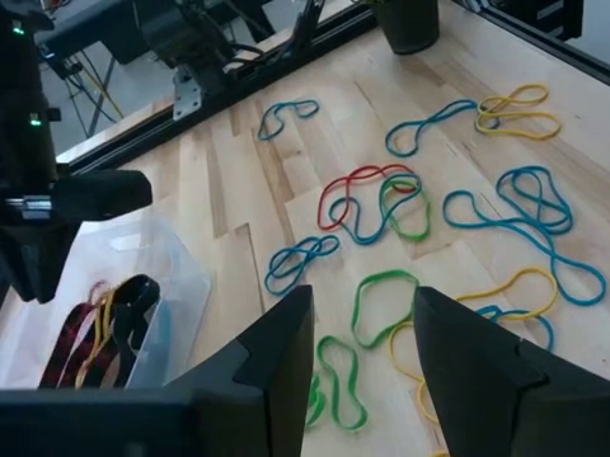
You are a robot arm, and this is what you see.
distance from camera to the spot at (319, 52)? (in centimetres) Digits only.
63
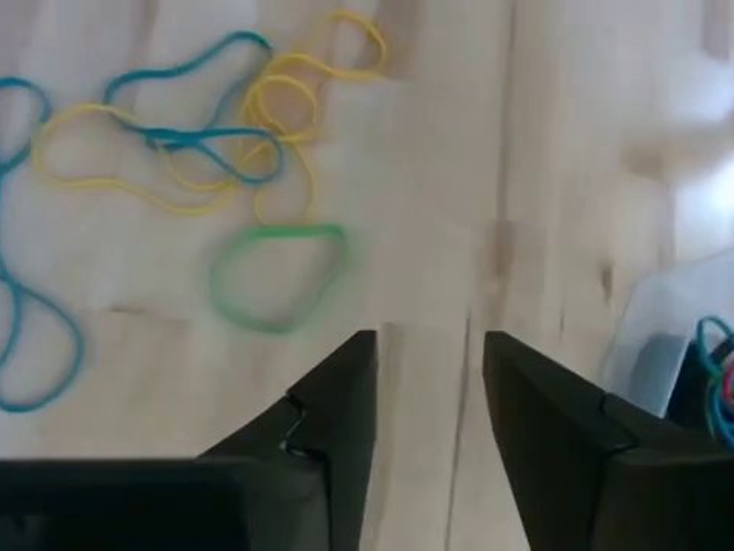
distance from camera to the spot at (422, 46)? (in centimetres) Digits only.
27
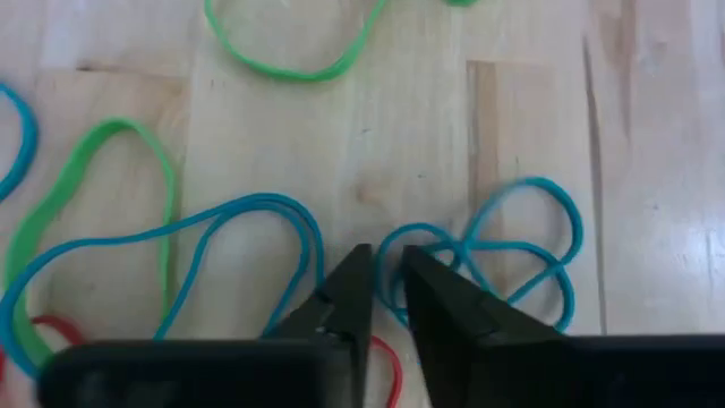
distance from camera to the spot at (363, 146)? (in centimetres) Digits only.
12
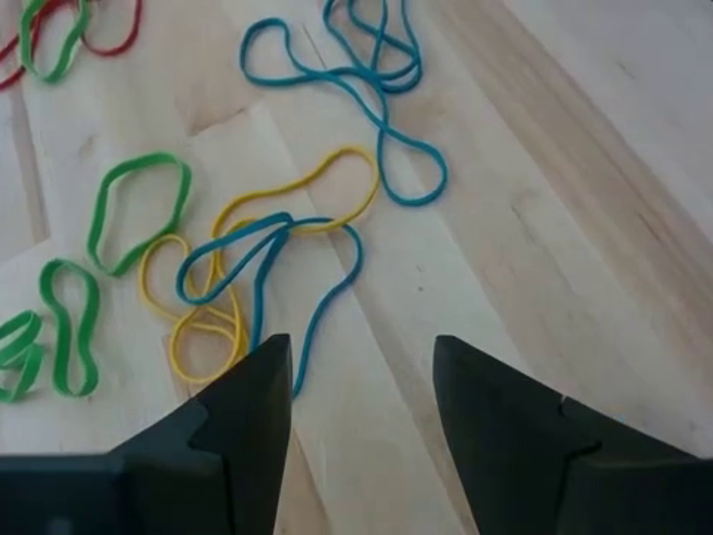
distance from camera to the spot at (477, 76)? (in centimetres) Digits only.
22
